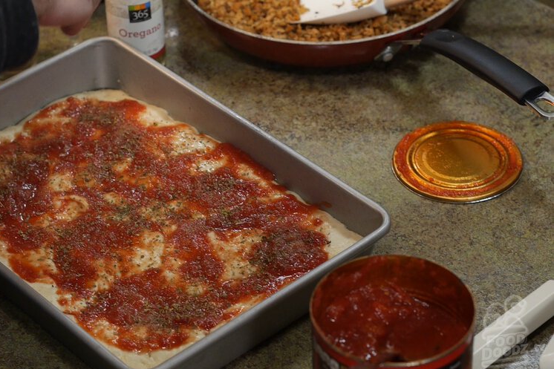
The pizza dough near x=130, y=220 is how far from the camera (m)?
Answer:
Approx. 0.964 metres.
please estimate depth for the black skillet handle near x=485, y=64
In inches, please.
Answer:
Approx. 39.0 inches.
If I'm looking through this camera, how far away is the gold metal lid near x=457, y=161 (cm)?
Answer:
Approx. 101.0 centimetres.
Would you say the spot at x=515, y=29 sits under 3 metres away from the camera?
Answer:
Yes.
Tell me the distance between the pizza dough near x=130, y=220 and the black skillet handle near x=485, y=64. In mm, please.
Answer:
Approx. 300 millimetres.
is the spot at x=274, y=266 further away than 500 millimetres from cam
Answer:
Yes.
